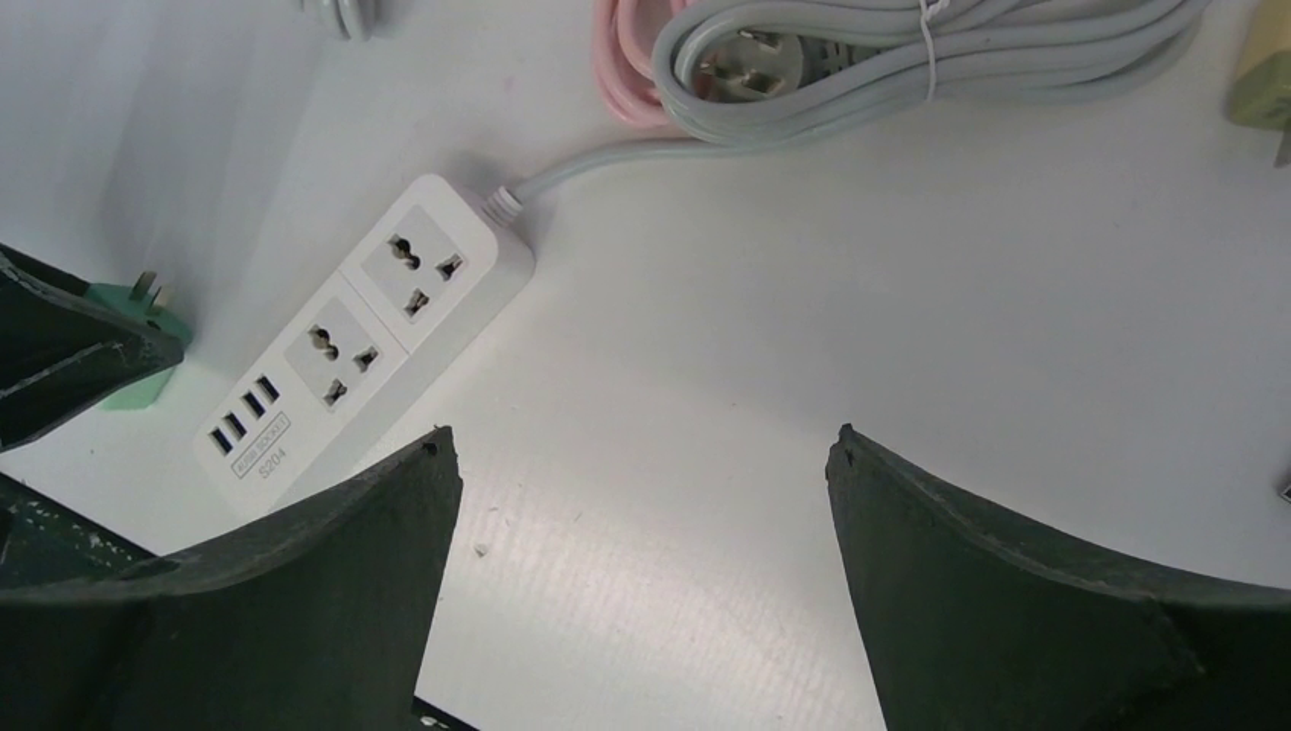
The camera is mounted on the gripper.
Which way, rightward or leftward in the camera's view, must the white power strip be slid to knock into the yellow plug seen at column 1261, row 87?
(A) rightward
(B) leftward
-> A
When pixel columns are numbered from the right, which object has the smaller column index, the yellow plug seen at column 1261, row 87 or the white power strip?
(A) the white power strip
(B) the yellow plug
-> B
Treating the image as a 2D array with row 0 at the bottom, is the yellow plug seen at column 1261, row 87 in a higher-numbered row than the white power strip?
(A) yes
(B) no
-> A
